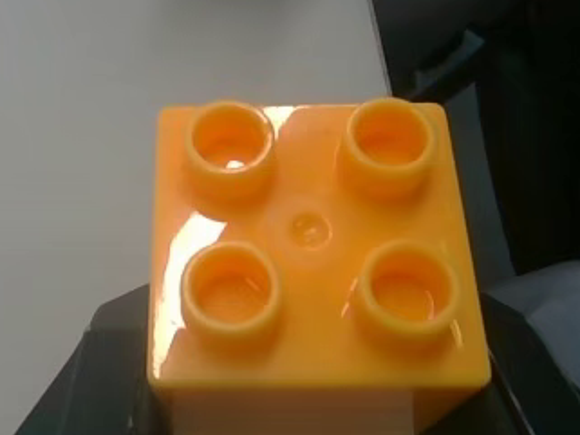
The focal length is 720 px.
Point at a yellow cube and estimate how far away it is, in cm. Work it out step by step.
Location: (317, 266)
Edges: (151, 281), (474, 271)
Size in pixels = sqrt((474 - 151)^2 + (281 - 271)^2) = 323 px
True size ≈ 3.4 cm
Distance = focal length * true size / size in pixels = 720 * 3.4 / 323 = 7.6 cm
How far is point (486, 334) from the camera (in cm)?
7.6
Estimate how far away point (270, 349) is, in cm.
7.0
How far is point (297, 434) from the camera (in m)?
0.086
